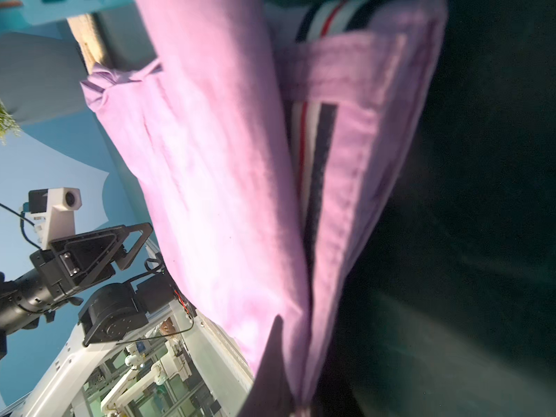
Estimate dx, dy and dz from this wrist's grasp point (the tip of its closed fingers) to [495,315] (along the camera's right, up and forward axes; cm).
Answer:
(5.2, 2.1, -3.1)

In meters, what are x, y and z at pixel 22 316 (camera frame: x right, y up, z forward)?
(-0.329, -0.129, 0.318)

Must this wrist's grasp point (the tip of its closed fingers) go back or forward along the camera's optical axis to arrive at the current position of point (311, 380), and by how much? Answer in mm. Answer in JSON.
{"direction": "back", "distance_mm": 30}

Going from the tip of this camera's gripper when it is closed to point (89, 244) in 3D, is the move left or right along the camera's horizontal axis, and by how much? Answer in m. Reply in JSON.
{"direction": "left", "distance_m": 0.265}

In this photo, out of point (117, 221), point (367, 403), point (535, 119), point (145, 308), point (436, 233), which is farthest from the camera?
point (117, 221)

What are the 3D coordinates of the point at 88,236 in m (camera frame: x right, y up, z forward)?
(-0.257, -0.035, 0.330)

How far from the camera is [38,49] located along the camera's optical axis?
376mm

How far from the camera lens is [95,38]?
0.267 meters

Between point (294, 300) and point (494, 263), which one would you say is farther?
point (294, 300)

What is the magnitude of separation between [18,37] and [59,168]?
0.325m

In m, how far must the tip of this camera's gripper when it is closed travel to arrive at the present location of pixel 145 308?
0.471

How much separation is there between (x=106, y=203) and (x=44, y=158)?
16.1cm

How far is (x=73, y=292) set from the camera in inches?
12.29

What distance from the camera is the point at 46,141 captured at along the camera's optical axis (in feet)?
1.914

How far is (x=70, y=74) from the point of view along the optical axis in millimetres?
408

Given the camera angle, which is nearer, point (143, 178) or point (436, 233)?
point (436, 233)

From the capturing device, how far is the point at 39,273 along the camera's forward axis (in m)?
0.296

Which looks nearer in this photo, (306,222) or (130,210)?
(306,222)

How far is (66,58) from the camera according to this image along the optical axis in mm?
400

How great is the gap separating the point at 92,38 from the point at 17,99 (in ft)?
0.716

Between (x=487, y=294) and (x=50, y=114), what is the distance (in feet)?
2.015

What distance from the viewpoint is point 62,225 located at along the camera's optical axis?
1.051 feet

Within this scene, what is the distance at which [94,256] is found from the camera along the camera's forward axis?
1.097 feet

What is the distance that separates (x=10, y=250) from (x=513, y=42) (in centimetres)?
84.3

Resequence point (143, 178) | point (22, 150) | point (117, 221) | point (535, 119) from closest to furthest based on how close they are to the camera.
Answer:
point (535, 119)
point (143, 178)
point (22, 150)
point (117, 221)

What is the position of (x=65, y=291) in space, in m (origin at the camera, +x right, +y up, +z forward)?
(-0.266, -0.097, 0.307)

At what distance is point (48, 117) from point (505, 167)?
61.6 cm
